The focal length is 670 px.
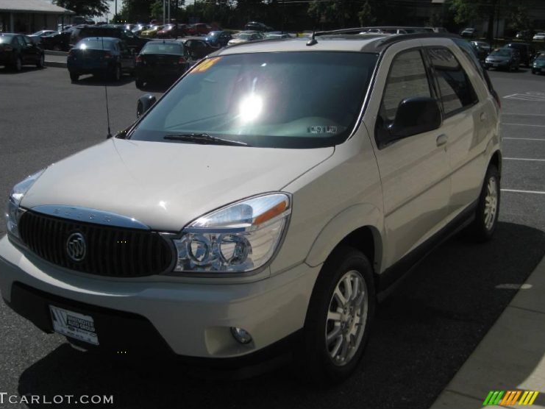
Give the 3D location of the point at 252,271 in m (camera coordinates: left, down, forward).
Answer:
(0.09, 0.29, 2.96)

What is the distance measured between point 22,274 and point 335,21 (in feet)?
204

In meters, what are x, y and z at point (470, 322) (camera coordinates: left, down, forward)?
(-1.31, 0.78, 4.45)

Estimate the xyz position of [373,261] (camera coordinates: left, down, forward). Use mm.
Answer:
(-589, 331, 3911)

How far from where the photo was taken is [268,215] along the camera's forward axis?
9.98ft

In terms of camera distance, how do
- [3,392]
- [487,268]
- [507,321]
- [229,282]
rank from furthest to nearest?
1. [487,268]
2. [507,321]
3. [3,392]
4. [229,282]

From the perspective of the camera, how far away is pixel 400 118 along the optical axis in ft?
13.1

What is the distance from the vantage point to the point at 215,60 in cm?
494

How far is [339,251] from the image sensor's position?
345 cm

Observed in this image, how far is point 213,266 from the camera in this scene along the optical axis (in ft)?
9.75

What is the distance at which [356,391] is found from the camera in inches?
140

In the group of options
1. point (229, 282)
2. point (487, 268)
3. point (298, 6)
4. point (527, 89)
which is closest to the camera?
point (229, 282)

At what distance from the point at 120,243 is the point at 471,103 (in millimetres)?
3560

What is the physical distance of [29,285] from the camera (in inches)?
132

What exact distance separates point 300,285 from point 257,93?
163 centimetres

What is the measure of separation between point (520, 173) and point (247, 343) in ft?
24.4

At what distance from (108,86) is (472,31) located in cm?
4423

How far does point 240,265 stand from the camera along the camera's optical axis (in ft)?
9.72

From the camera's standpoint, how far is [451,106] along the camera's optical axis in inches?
201

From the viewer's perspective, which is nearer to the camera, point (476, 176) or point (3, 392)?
point (3, 392)

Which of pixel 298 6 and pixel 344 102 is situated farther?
pixel 298 6

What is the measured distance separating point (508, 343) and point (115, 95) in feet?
61.6

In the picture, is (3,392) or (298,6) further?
(298,6)
